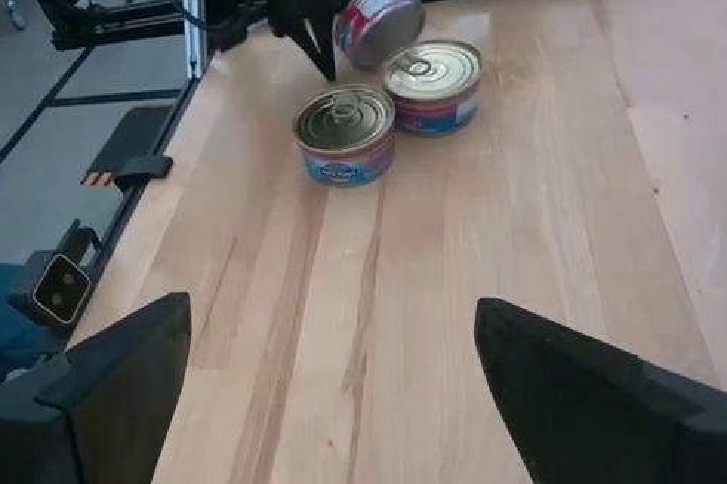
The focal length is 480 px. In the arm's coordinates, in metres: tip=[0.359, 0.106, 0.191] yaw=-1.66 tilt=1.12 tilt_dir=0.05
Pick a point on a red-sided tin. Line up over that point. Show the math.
Red-sided tin: pixel (378, 24)
Spot straight below the gripper: below the picture
Offset right in the picture ≈ 0.034 m
Offset up in the picture ≈ 0.355 m
Picture right, in the arm's axes = (cos(yaw), sin(yaw)) = (cos(-1.66), sin(-1.66)) = (-0.089, -0.996)
Picture up, in the arm's axes = (-sin(yaw), cos(yaw)) = (0.996, -0.089)
Move = offset right · picture right + offset up · picture up = 0.034 · (-0.089, -0.996) + 0.355 · (0.996, -0.089) = (0.351, -0.065) m
New position = tip + move = (0.359, 0.106) + (0.351, -0.065) = (0.710, 0.041) m
Distance to move = √(0.351² + (-0.065)²) = 0.357 m
Already lined up (within 0.02 m)? 0.357 ≥ 0.02, so no
